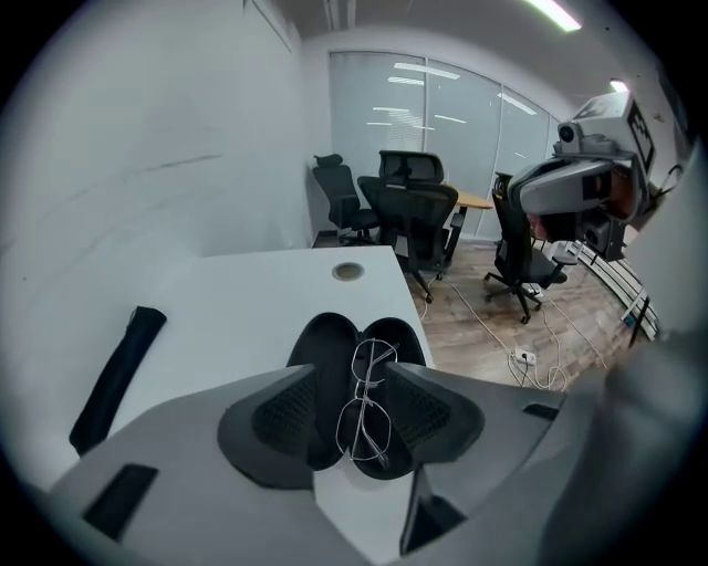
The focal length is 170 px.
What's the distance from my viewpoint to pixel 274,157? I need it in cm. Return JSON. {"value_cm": 88.4}
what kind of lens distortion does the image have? strong fisheye with dark corners
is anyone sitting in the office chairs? no, they're empty
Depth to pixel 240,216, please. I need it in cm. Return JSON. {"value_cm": 63.0}
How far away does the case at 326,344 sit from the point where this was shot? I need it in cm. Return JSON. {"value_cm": 19.1}
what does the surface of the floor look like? it has a brownish wood-plank pattern.
